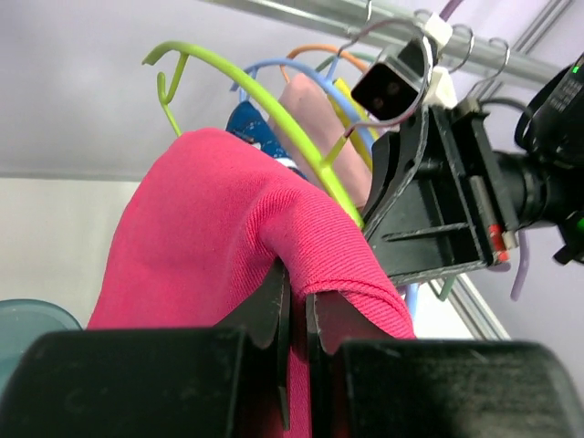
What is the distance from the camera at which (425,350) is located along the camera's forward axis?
3.3 centimetres

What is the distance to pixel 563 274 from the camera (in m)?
0.769

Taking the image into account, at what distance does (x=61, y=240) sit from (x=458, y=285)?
830 millimetres

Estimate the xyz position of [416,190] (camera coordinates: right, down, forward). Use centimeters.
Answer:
(6.9, -1.7, 20.6)

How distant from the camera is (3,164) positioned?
61.0cm

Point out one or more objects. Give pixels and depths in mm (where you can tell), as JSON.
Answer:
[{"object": "trousers", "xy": [209, 237], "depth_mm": 161}, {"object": "hanger", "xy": [274, 109]}]

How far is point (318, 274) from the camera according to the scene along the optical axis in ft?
0.339

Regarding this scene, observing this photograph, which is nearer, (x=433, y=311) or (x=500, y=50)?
(x=500, y=50)

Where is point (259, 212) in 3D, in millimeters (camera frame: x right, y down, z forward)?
(-14, -3, 133)

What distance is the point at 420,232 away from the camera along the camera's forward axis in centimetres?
19.4

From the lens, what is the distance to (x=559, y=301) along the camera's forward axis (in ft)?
2.556

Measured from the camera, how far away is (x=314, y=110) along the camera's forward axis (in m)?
0.465

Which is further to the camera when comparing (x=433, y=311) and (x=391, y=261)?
(x=433, y=311)

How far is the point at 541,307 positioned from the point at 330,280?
0.917m

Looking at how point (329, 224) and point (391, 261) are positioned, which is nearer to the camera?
point (329, 224)

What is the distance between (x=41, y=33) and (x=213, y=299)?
1.804 ft

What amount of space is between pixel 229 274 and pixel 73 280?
52.3 cm

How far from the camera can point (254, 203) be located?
13.9 cm
